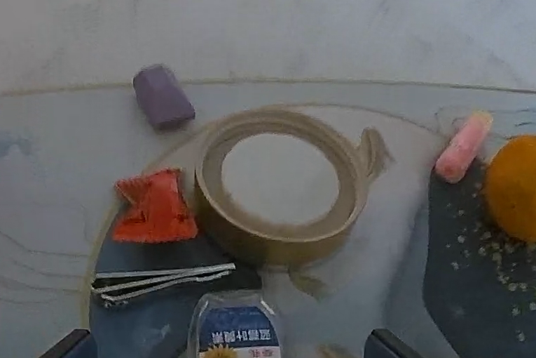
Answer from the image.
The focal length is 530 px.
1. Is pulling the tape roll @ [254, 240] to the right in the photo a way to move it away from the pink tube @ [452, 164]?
no
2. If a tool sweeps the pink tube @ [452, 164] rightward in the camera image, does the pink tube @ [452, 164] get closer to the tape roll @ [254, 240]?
no
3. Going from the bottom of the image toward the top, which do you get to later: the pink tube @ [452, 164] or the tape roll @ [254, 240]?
the pink tube
